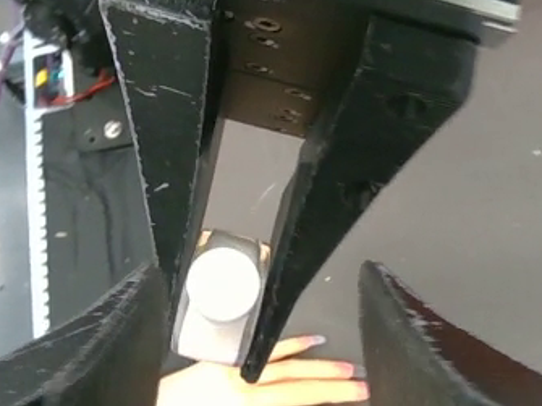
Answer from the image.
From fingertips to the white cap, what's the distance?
16 mm
